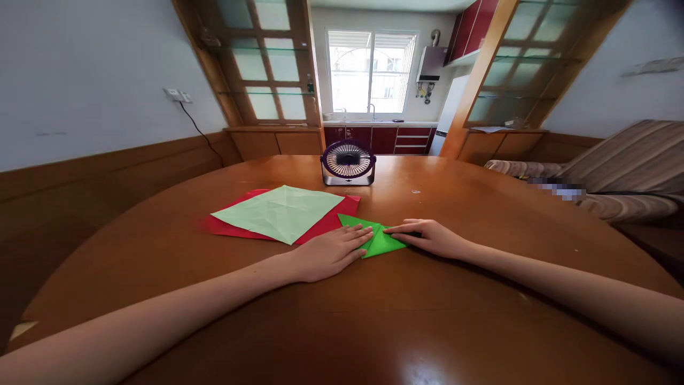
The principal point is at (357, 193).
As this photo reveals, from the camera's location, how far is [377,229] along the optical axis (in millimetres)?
341

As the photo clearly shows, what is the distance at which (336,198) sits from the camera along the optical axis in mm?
451

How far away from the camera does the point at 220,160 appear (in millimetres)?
1522

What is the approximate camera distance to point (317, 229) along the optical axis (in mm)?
339

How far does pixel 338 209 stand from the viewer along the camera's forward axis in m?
0.406

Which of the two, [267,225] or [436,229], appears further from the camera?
[267,225]

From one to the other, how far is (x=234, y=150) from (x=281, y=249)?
1798 mm

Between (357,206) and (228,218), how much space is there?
0.279 metres

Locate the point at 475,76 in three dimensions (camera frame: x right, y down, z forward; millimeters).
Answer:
(1037, -1373, 1501)

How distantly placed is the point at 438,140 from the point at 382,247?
9.168ft

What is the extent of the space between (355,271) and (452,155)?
198.8cm

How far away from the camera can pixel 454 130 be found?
182.7 centimetres

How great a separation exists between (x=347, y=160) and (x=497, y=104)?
2216 millimetres

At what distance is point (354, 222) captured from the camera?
14.11 inches

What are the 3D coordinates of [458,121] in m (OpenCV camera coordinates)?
(1.050, -1.000, 1.783)

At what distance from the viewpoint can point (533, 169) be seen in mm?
1444

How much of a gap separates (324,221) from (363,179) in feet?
0.832

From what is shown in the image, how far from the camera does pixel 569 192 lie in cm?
142.5

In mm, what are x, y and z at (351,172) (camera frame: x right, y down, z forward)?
(-20, -87, 519)
